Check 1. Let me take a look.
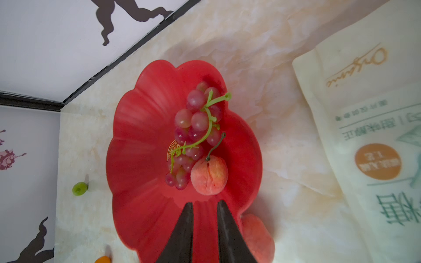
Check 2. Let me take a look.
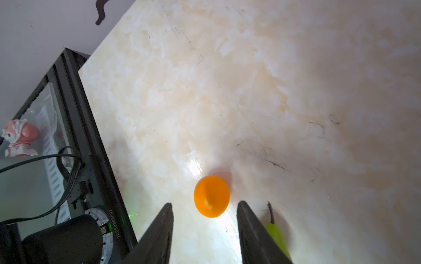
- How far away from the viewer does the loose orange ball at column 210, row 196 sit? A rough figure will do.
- Around 13 cm
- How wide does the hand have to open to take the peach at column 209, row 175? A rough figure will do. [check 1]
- Around 4 cm
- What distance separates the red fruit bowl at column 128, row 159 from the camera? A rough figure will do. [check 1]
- Around 27 cm
